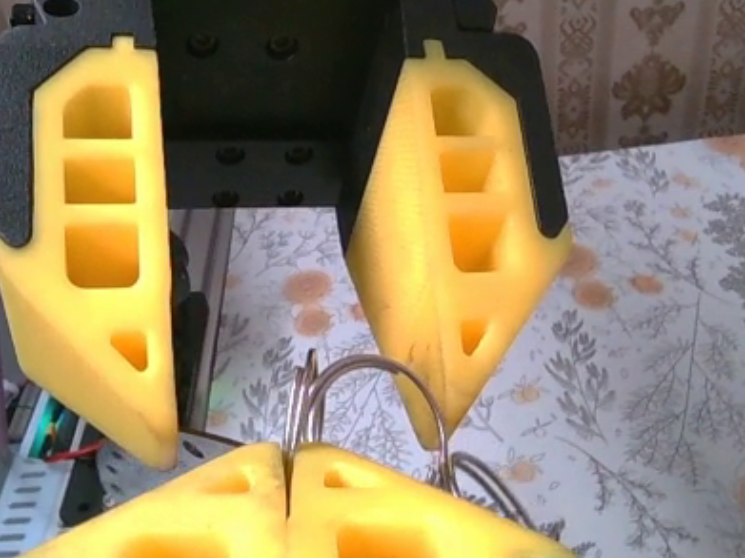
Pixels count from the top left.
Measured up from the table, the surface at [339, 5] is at 0.34 meters.
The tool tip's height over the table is 0.31 meters.
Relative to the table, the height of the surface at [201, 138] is 0.31 meters.
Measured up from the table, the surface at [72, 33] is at 0.35 meters.
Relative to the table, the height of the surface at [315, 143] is 0.31 meters.
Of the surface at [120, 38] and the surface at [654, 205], the surface at [654, 205] is lower.
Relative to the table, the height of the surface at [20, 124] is 0.34 meters.
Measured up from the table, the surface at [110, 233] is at 0.33 meters.
